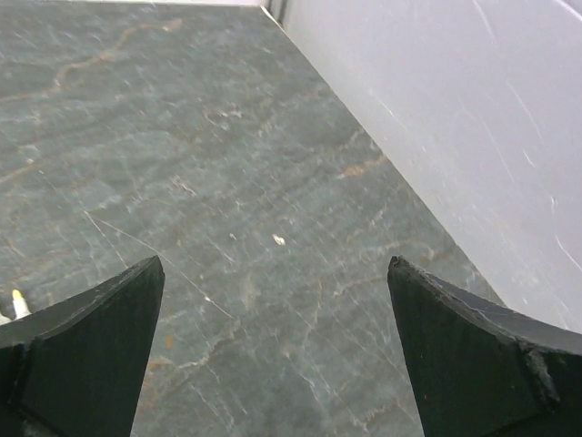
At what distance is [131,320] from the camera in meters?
0.113

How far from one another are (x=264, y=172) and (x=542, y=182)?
0.216 meters

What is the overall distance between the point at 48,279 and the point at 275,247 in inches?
5.77

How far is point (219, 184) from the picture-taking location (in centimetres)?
31.2

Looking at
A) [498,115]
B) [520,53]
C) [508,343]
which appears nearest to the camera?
[508,343]

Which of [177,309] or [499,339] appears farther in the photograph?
[177,309]

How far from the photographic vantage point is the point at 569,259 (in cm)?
29.9

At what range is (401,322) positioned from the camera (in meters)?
0.134

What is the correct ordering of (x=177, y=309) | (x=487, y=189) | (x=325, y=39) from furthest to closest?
(x=325, y=39) > (x=487, y=189) > (x=177, y=309)

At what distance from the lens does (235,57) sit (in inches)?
17.29

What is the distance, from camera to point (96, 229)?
0.852 feet

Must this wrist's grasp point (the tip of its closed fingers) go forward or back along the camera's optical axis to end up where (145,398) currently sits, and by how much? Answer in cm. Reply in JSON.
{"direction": "forward", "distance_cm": 5.4}

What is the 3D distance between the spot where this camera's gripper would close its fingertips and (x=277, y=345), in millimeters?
108

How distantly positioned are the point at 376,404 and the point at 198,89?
31.5 cm

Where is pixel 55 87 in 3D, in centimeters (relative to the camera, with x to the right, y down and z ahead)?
(-20.7, -11.5, 33.9)

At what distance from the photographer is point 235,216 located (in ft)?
0.969

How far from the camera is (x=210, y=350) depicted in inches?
8.96

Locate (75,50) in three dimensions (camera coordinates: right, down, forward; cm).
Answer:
(-21.2, -16.6, 38.0)

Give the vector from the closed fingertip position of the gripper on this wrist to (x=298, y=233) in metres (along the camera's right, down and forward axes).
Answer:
(0.012, -0.006, 0.151)

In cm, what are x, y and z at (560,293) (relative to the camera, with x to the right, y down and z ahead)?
(20.8, 5.8, 30.7)

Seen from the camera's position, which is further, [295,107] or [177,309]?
[295,107]

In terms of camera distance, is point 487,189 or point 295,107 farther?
point 295,107

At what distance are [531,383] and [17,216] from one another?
0.949ft

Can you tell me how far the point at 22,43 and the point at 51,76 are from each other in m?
0.061

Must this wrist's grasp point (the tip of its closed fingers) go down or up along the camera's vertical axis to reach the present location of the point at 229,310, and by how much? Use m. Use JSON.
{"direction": "down", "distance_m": 0.041}

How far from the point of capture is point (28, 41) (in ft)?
1.219

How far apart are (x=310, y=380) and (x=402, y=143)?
0.269 metres
